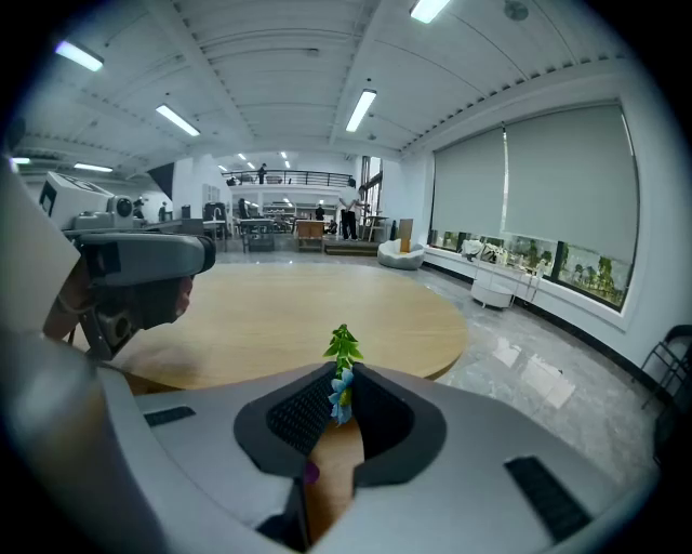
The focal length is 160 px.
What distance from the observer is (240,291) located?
300mm

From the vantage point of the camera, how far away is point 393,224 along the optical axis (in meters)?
4.328

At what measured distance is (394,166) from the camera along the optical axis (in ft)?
13.007

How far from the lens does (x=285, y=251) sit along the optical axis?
3.918 metres

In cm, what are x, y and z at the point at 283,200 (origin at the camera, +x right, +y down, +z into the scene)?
(-193.4, -254.3, 454.9)

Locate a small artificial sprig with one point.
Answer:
(342, 350)

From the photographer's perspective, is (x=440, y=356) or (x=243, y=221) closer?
(x=440, y=356)

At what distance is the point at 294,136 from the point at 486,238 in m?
4.529

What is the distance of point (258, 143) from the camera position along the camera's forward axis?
9.617ft

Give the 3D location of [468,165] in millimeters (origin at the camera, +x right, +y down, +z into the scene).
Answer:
(2116, -2044, 2061)

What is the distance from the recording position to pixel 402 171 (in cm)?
368.0

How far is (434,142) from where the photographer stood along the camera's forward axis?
8.230 ft

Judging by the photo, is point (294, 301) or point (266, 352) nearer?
point (266, 352)

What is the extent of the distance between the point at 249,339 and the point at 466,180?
3.525 meters

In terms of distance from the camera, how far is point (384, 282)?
410mm

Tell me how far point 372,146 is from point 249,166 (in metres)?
4.070

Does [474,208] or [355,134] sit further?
[355,134]

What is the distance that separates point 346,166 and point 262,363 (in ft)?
18.942
